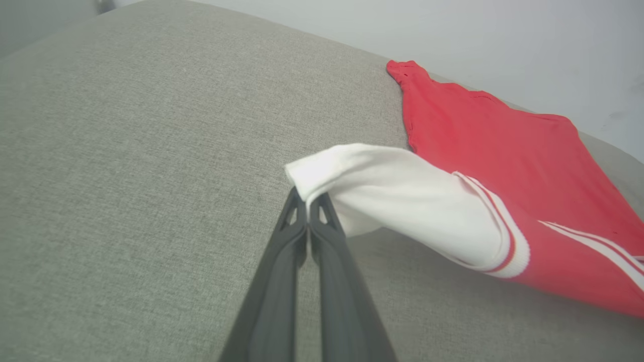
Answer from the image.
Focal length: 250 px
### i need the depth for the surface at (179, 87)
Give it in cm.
24 centimetres

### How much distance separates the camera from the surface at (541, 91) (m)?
0.62 metres

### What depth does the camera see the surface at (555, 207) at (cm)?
26 centimetres

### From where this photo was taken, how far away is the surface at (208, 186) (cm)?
19 centimetres

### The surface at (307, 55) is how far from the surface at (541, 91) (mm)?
660 millimetres

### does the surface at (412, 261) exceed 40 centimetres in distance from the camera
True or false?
false

